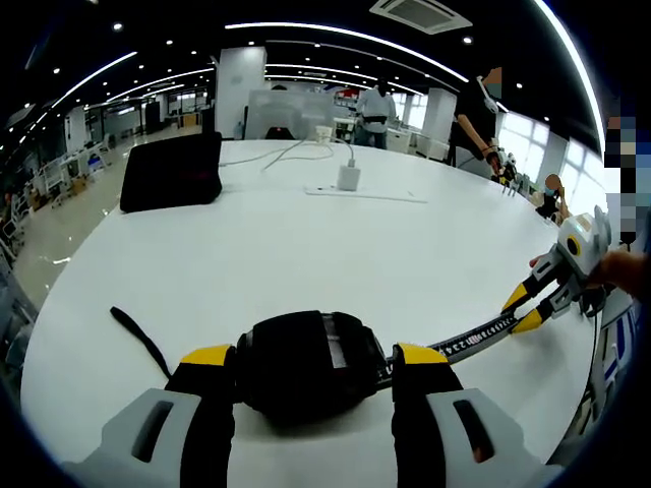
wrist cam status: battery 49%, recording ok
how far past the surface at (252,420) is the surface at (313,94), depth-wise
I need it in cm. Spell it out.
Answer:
seventy-nine centimetres
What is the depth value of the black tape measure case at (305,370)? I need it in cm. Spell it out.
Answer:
eight centimetres
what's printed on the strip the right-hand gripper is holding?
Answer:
white numbers and markings
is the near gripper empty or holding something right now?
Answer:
It's holding a black object between its two jaws.
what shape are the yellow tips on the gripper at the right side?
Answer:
They taper to a point, roughly triangular.
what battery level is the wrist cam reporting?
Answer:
49%
